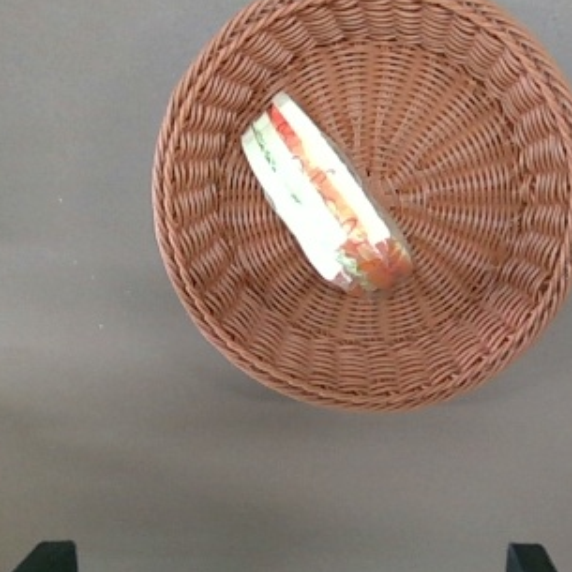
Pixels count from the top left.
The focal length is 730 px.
### Is it a mistake to try to cover the sandwich with a cloth cut exactly to the outline of the basket at column 497, row 143? Format: JSON
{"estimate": "no"}

### If someone subtracted the length of the basket at column 497, row 143 from the length of the sandwich and got a negative number, did they make an error? Format: JSON
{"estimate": "no"}

